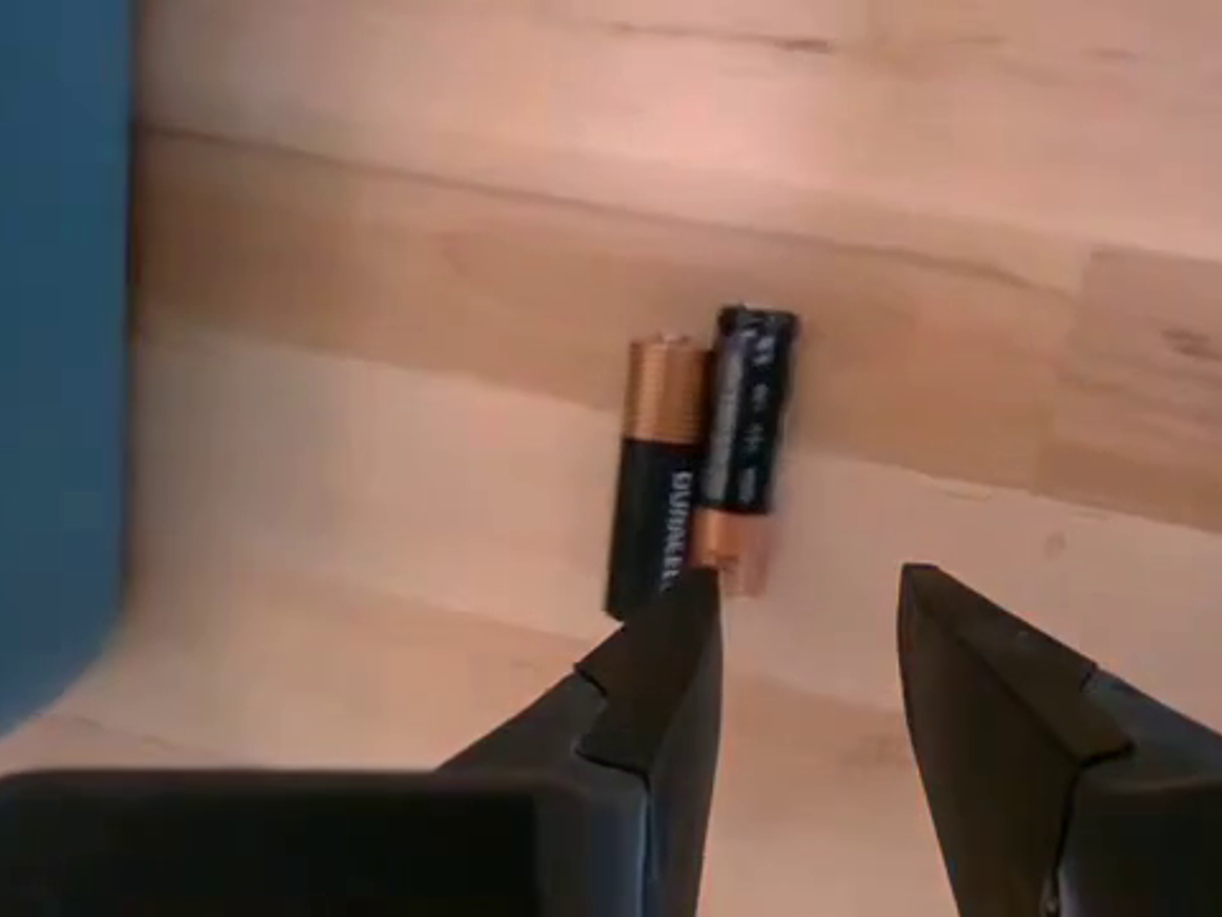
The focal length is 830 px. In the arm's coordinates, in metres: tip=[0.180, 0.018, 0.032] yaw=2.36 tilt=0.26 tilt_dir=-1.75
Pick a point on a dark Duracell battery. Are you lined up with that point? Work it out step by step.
Dark Duracell battery: at (658, 472)
Going straight down, the gripper lands at: (816, 542)
Offset right in the picture: about -0.025 m
Offset up in the picture: about 0.014 m
Picture right, in the arm's axes = (cos(yaw), sin(yaw)) = (cos(2.36), sin(2.36)) = (-0.710, 0.704)
Picture up, in the arm's axes = (-sin(yaw), cos(yaw)) = (-0.704, -0.710)
Move = offset right * picture right + offset up * picture up = -0.025 * (-0.710, 0.704) + 0.014 * (-0.704, -0.710) = (0.008, -0.028) m
Goal = tip + move = (0.180, 0.018) + (0.008, -0.028) = (0.188, -0.010) m
Length of the move = sqrt(0.008^2 + (-0.028)^2) = 0.029 m
Lined up (within 0.02 m)? 0.029 >= 0.02, so no
